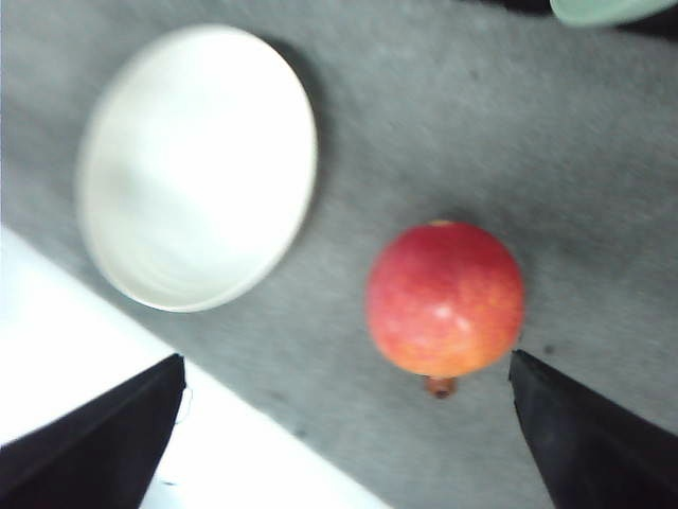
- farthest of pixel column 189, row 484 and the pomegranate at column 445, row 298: Pixel column 189, row 484.
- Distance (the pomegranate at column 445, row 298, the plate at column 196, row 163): 24 cm.
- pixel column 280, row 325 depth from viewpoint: 33 cm.
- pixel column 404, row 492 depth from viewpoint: 29 cm.
